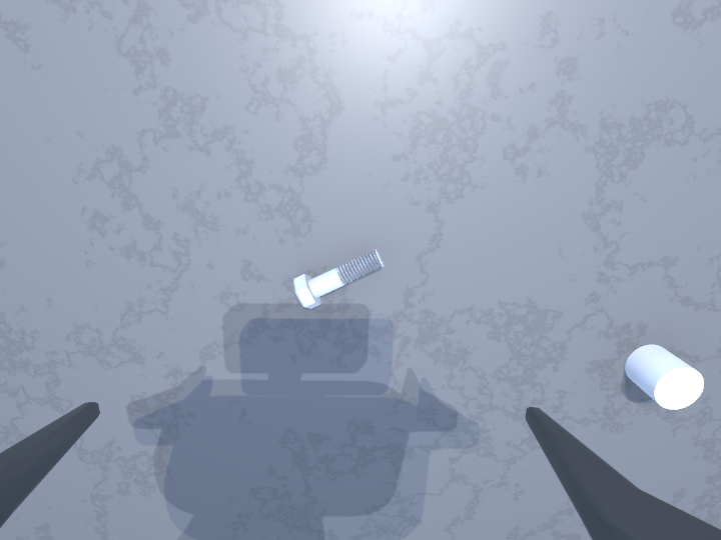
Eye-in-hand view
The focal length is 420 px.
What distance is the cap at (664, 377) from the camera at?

8.1 inches

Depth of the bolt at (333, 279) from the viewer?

8.0 inches

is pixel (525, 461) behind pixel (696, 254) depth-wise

yes

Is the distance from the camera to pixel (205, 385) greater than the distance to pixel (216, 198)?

yes

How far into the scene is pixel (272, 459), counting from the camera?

9.8 inches

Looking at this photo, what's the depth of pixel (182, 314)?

8.7 inches

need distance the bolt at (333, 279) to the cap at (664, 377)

6.7 inches

